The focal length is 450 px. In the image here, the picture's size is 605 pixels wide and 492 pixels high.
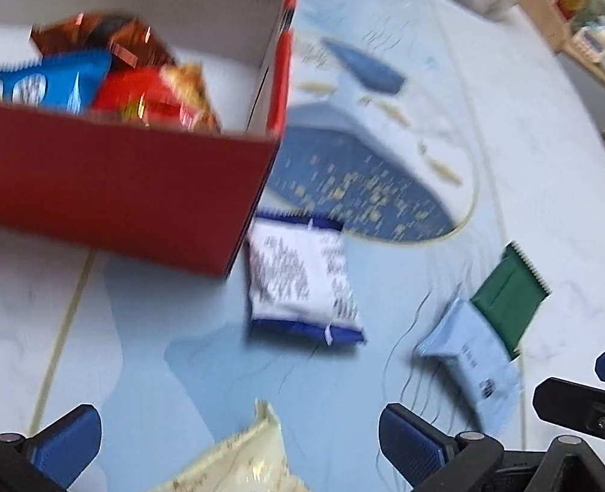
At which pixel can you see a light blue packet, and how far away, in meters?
[471,364], 0.243 meters

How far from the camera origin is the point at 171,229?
0.199m

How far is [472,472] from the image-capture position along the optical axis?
3.04 inches

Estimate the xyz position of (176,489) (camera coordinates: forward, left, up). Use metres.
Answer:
(0.154, 0.049, -0.096)

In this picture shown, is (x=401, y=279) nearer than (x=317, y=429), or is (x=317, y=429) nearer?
(x=317, y=429)

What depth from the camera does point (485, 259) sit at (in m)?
0.325

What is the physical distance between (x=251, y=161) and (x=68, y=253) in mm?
122

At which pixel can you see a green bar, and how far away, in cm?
(510, 295), 29.4 cm

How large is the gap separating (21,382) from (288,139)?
233 millimetres

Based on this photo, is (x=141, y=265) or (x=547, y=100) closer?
(x=141, y=265)

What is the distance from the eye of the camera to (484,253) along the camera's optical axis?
327 millimetres

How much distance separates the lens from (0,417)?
0.522ft

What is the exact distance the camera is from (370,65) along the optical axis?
0.419 m

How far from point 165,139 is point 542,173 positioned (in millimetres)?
427

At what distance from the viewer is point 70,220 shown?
0.647 feet

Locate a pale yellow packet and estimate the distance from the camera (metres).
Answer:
(245,488), 0.151 metres

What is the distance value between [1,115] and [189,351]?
13.9 cm

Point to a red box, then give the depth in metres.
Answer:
(35, 183), 0.170 metres

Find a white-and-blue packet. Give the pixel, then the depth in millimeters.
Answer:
(299, 286), 232 millimeters

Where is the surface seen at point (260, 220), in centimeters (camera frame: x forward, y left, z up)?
(25.2, 2.3, 1.5)

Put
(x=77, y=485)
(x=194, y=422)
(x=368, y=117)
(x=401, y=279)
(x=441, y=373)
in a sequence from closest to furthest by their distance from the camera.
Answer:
(x=77, y=485) < (x=194, y=422) < (x=441, y=373) < (x=401, y=279) < (x=368, y=117)

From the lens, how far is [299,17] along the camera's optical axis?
0.431m
